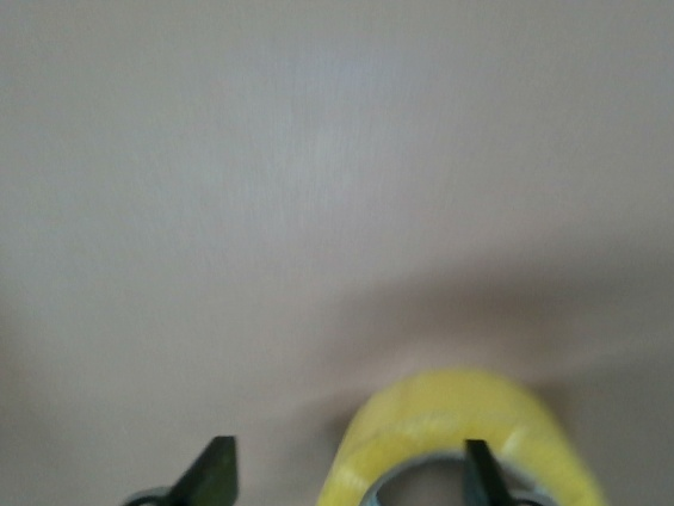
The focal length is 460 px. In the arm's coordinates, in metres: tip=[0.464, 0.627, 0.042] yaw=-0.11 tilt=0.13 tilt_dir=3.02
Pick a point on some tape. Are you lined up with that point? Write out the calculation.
Tape: at (418, 420)
Spot straight below the gripper: (358, 444)
Gap right in the picture ≈ 0.023 m
Gap up in the picture ≈ 0.011 m
Picture right, in the arm's axes = (cos(yaw), sin(yaw)) = (cos(-0.11), sin(-0.11)) = (0.994, -0.110)
Picture up, in the arm's axes = (-sin(yaw), cos(yaw)) = (0.110, 0.994)
Move = gap right × picture right + gap up × picture up = 0.023 × (0.994, -0.110) + 0.011 × (0.110, 0.994) = (0.024, 0.008) m
Target = tip + move = (0.464, 0.627) + (0.024, 0.008) = (0.488, 0.635) m
Distance to move = √(0.024² + 0.008²) = 0.025 m
Lined up (within 0.02 m)? 0.025 ≥ 0.02, so no
